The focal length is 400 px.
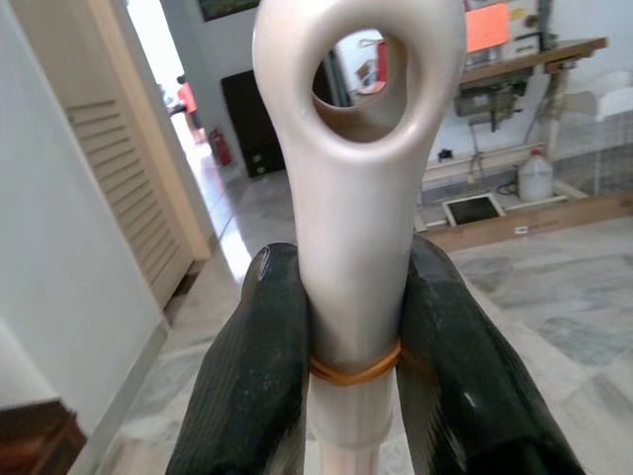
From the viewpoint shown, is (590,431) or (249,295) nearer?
(249,295)

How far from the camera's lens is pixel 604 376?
100.7 cm

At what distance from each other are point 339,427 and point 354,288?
0.158 ft

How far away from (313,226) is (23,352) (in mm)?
1203

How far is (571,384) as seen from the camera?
1.01m

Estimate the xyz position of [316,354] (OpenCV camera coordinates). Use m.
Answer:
(0.000, 0.024, 0.083)

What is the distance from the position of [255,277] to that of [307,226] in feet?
0.05

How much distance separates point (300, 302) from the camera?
71mm

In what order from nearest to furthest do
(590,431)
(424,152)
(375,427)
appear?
(424,152) < (375,427) < (590,431)

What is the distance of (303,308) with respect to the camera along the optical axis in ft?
0.23

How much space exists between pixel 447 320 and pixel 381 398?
37 mm

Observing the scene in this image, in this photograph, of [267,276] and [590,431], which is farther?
[590,431]

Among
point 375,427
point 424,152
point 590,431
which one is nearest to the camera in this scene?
point 424,152

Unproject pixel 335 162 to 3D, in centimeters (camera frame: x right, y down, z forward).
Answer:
(0.2, -1.1, 6.0)

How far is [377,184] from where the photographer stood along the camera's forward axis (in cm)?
6.1

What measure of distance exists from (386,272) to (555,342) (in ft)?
4.19

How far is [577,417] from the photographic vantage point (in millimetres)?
937

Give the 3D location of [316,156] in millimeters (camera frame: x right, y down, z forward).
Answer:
(0, -12, 61)

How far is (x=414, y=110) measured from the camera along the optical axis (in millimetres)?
63

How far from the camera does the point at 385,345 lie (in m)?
0.08

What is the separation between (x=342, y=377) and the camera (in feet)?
0.27

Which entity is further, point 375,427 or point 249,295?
point 375,427
